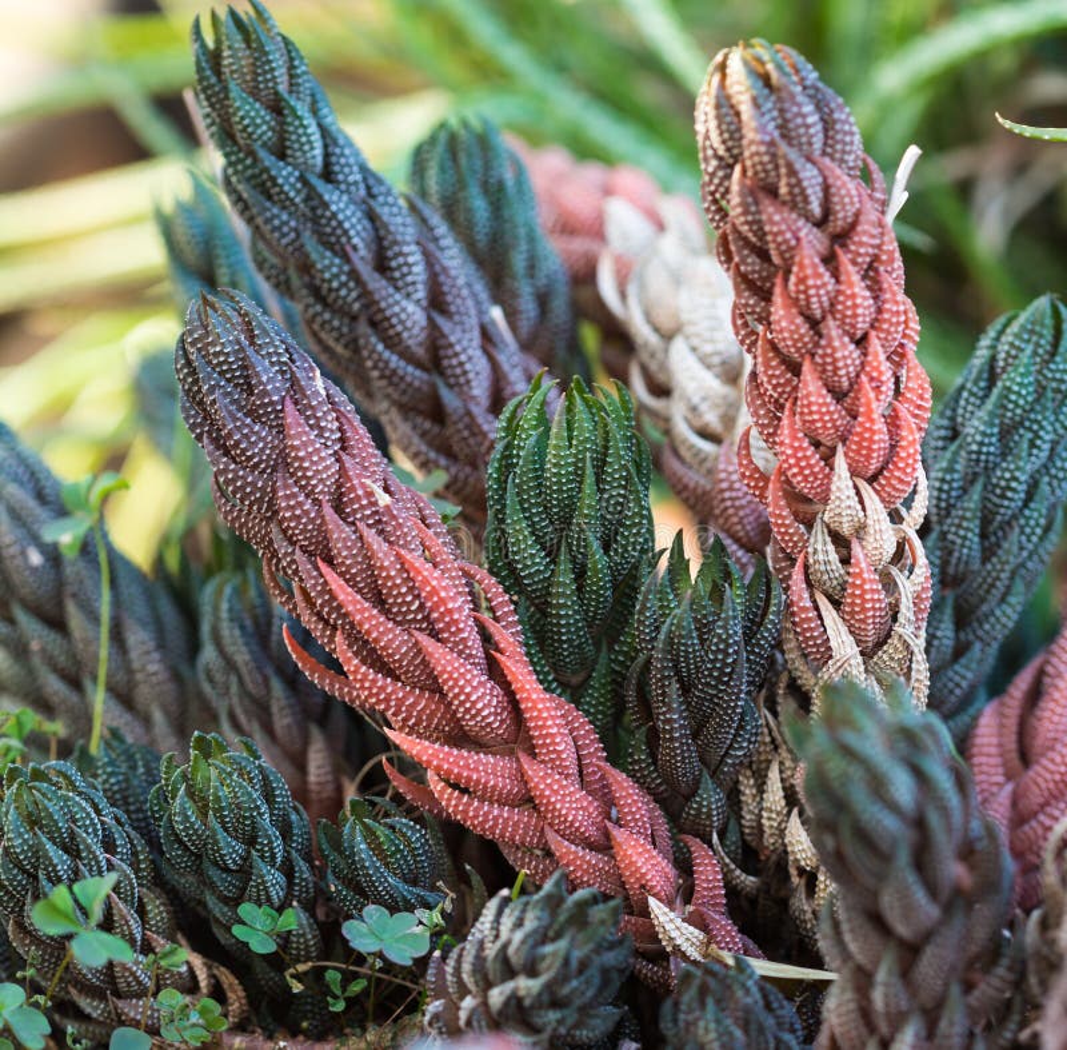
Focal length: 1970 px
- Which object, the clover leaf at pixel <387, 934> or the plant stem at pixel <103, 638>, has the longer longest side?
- the plant stem
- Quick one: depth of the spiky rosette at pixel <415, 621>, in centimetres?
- 34.1 centimeters
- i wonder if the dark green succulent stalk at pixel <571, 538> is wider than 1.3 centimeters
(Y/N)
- Y
